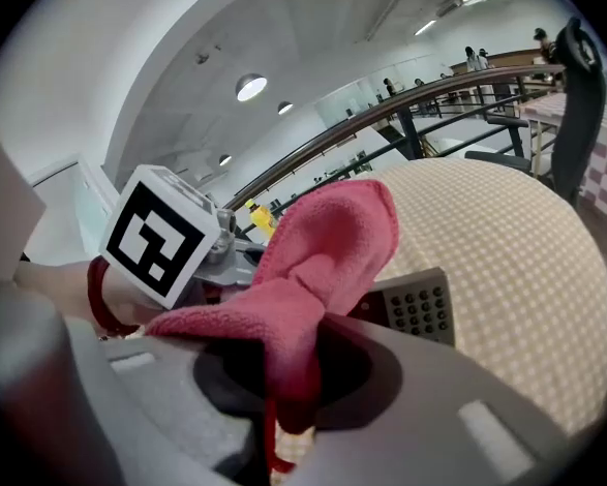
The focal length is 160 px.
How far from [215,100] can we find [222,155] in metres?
2.293

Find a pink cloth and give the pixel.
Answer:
[319,256]

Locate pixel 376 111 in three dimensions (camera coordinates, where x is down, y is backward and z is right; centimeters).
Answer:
(-70.5, -63.7, 39.9)

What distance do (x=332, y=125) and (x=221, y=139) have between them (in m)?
4.663

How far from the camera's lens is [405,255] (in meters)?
0.265

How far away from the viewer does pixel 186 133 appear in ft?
11.563

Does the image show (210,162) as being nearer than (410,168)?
No

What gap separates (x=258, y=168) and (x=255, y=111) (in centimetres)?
246.5

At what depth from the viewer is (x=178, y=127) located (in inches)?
120.11

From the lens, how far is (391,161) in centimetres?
366.0

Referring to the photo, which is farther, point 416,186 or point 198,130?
point 198,130

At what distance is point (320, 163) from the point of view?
640.7 cm

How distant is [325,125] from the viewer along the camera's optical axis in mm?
5717

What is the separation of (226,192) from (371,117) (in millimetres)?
7926

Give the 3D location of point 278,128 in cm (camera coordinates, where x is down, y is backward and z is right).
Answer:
(-469.5, -548.1, -101.9)

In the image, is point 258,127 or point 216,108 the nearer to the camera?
point 216,108

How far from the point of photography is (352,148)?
5.859m

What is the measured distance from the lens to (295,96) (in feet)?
14.934
